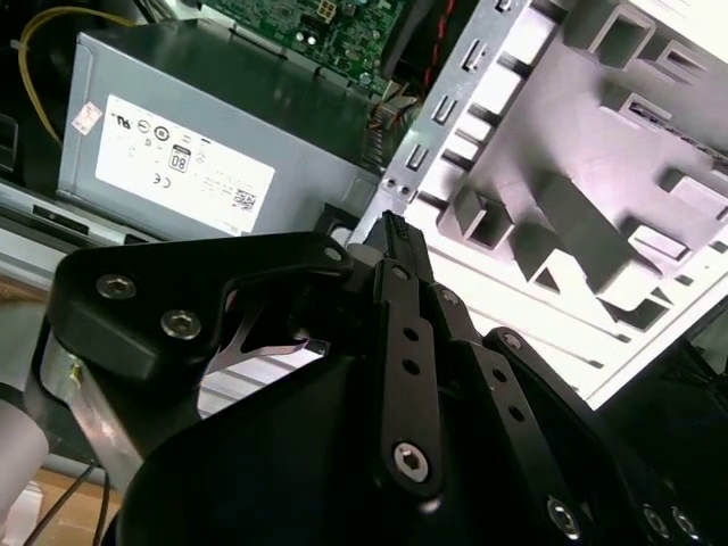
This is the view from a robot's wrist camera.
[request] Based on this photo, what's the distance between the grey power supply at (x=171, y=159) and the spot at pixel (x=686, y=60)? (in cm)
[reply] 32.7 centimeters
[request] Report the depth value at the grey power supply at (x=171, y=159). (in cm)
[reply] 20.9 centimeters
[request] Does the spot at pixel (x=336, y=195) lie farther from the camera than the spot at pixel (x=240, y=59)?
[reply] no
